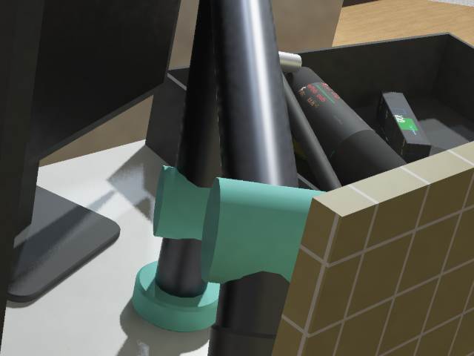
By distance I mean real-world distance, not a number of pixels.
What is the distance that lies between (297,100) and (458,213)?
1056 mm

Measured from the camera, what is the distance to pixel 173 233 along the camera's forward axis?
1327mm

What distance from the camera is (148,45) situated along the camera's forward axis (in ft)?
5.16

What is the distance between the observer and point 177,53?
2.07 m

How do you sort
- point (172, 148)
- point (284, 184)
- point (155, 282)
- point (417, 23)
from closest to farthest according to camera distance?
point (284, 184), point (155, 282), point (172, 148), point (417, 23)

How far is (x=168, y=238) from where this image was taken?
1.35 meters

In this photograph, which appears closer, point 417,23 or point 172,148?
point 172,148

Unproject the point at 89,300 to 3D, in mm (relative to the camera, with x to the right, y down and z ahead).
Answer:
(-170, 141, 1395)

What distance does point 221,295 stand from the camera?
909 millimetres

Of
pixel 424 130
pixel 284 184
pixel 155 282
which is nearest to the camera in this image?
pixel 284 184

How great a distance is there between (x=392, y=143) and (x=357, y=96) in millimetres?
144

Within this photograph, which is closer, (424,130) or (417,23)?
(424,130)

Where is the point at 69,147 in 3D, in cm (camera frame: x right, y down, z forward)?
(-27.5, -4.9, 198.9)

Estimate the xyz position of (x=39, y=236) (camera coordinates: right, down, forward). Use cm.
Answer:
(-23.9, 7.1, 147.1)

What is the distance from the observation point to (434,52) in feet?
6.73

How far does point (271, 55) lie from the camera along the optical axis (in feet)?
3.59

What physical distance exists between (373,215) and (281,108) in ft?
1.40

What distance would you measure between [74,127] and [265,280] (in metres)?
0.64

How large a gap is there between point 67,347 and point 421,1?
3.48 m

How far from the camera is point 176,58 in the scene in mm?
2072

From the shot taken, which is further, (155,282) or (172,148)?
(172,148)

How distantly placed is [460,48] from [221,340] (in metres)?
1.25

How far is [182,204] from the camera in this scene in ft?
4.29
